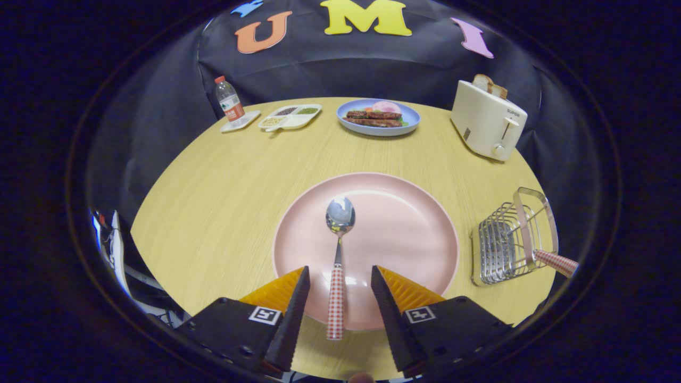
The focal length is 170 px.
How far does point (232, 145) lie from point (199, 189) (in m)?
0.166

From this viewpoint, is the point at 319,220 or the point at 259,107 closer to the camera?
the point at 319,220

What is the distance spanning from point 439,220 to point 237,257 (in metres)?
0.254

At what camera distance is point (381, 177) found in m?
0.213

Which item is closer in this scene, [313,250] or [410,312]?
[410,312]

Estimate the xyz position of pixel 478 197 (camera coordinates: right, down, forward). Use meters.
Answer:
(0.216, 0.004, 0.216)

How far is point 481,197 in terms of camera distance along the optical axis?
0.707 ft

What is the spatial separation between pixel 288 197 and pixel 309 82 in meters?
0.625

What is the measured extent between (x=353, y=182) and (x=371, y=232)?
7.6 centimetres

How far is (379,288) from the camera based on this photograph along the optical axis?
0.363ft

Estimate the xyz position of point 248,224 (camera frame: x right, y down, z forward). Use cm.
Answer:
(-13.3, 4.6, 20.6)

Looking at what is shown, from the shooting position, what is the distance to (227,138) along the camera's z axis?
39.2 cm

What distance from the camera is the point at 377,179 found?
0.215m

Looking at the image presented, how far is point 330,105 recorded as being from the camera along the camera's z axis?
46.7cm

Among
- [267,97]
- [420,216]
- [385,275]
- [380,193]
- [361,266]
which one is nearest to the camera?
[385,275]

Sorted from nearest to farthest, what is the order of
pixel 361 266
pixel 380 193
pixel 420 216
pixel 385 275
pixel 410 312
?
pixel 410 312
pixel 385 275
pixel 361 266
pixel 420 216
pixel 380 193

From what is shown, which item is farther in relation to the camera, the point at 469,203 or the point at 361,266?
the point at 469,203

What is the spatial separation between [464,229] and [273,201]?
27.0 cm

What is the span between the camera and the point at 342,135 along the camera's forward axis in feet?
1.103

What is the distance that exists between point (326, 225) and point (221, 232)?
163 mm

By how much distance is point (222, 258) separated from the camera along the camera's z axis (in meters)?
0.170

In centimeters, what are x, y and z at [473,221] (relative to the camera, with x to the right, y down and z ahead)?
(18.2, 4.3, 19.1)

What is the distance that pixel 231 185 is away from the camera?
25.9cm
